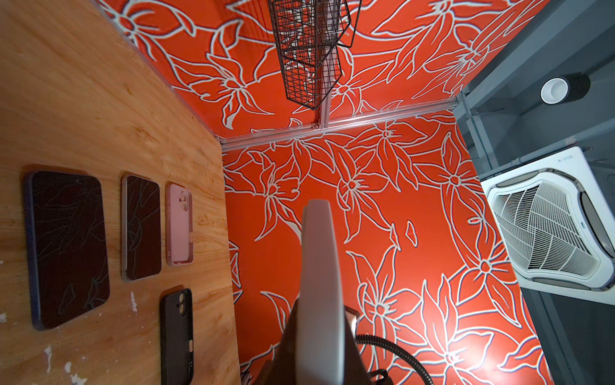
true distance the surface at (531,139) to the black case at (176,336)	347.5cm
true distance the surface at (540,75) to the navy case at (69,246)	349.7cm
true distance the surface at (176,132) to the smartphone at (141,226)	23.8cm
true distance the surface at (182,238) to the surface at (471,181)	95.1cm
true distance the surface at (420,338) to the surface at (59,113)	95.5cm
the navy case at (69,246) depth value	23.5cm
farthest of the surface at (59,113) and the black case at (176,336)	The black case at (176,336)
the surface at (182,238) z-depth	44.1cm
